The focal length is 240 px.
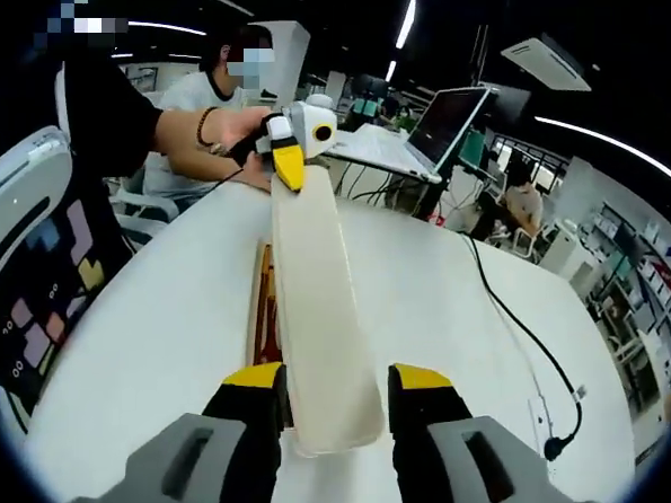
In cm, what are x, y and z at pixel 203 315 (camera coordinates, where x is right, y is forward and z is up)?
(-13.7, 21.3, -6.5)

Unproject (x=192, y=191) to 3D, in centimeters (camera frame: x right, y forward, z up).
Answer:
(-45.9, 64.7, 19.7)

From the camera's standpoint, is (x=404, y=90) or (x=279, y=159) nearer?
(x=279, y=159)

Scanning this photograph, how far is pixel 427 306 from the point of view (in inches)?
12.09

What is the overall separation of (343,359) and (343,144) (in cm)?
49.3

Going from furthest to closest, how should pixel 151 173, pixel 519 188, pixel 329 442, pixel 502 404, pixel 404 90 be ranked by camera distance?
1. pixel 404 90
2. pixel 519 188
3. pixel 151 173
4. pixel 502 404
5. pixel 329 442

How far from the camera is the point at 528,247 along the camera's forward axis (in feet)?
5.32

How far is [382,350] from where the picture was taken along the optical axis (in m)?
0.23

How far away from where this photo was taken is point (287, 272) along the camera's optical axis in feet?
0.47

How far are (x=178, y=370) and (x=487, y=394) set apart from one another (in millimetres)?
329

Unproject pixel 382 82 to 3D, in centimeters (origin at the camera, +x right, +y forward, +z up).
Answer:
(69.3, 284.5, 252.4)

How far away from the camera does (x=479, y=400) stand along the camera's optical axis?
0.19 metres

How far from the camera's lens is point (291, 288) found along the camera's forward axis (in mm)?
134

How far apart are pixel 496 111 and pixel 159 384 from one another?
6.504ft

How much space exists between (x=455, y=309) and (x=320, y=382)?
0.905ft

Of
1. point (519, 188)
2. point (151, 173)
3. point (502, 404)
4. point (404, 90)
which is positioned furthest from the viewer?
point (404, 90)

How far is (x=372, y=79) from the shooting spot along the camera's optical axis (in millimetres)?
2823

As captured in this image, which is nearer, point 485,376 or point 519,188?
point 485,376

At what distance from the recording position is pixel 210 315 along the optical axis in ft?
0.71

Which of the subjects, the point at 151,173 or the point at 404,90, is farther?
the point at 404,90

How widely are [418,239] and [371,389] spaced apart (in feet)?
1.29

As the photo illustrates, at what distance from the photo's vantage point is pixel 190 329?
19.4cm

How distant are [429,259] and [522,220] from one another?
1867 mm
